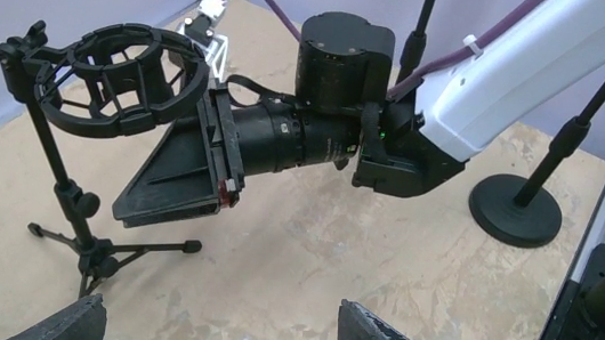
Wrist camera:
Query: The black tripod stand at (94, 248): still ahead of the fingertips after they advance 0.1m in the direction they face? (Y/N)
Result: Y
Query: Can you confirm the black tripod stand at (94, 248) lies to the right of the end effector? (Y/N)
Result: N
